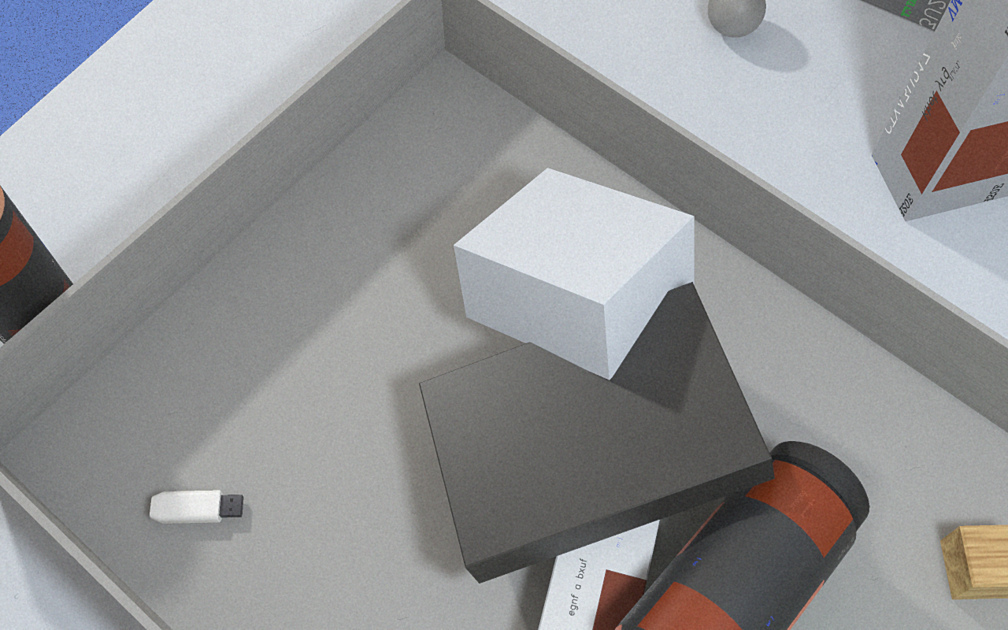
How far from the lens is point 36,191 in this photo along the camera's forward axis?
0.725 metres

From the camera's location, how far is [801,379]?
2.172 ft

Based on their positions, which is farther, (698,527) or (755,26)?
(755,26)

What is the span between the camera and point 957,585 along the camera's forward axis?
1.953ft

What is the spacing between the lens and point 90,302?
0.624 m

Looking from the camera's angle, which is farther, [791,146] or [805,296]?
[791,146]

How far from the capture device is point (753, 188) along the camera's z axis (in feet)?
2.114

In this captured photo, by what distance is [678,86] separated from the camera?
763mm

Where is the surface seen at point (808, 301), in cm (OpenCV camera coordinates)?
(18.8, -0.9, 68.5)

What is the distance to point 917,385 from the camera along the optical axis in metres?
0.660

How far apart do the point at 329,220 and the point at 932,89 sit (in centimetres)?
37.4

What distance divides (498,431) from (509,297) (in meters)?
0.072

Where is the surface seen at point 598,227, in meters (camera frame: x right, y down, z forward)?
(0.051, -0.047, 0.594)

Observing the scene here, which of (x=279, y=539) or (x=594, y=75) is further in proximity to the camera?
(x=594, y=75)

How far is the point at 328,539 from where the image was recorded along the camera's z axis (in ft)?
2.031

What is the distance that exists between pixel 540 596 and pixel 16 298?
0.330 metres

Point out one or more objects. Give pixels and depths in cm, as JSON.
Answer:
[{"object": "plug", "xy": [194, 506], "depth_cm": 61.7}]

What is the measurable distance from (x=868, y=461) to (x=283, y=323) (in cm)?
35.6
